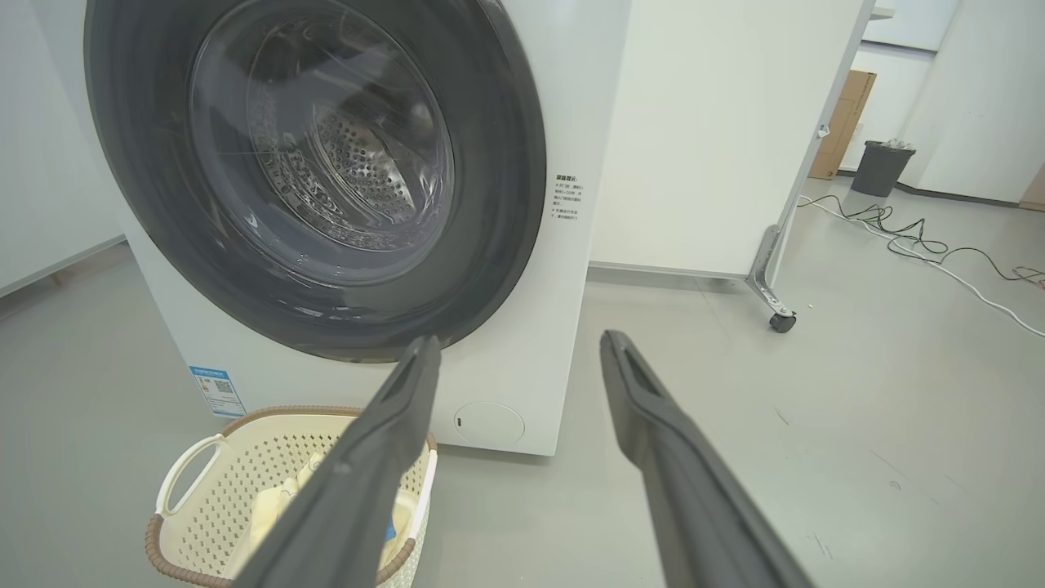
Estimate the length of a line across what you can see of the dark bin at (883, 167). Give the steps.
Real span ≈ 23.1 cm
Edge pixels: (861, 160), (900, 173)
Span in pixels = sqrt((900 - 861)^2 + (173 - 160)^2) = 41 px
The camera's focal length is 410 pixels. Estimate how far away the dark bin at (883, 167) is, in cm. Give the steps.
Distance = focal length * real span / span in pixels = 410 * 23.1 / 41 = 231.0 cm
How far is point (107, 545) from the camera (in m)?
0.509
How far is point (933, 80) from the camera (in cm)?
246.6
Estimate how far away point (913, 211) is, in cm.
214.6
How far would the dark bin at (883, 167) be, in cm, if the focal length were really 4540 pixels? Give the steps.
Distance = focal length * real span / span in pixels = 4540 * 23.1 / 41 = 2557.9 cm
